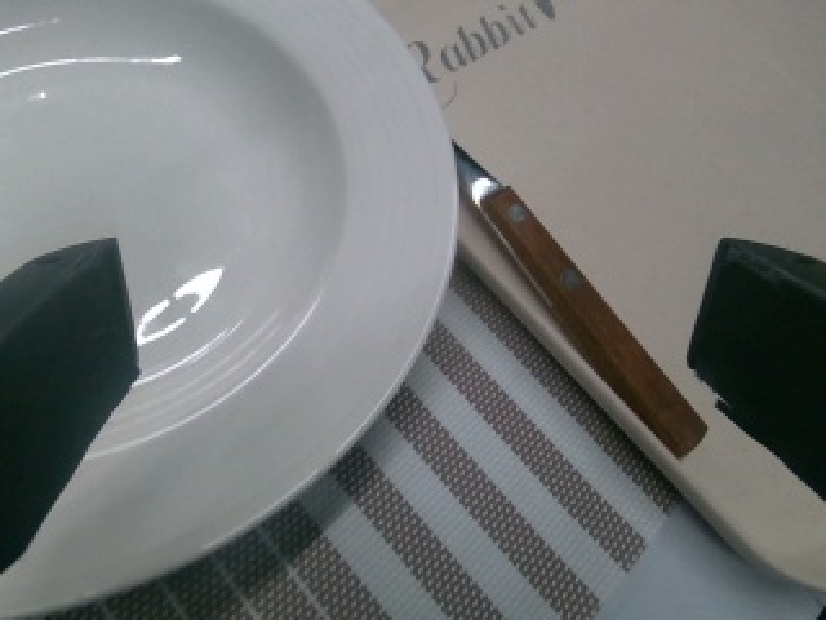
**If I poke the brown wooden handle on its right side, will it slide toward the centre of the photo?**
yes

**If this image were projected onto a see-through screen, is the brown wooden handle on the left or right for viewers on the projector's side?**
right

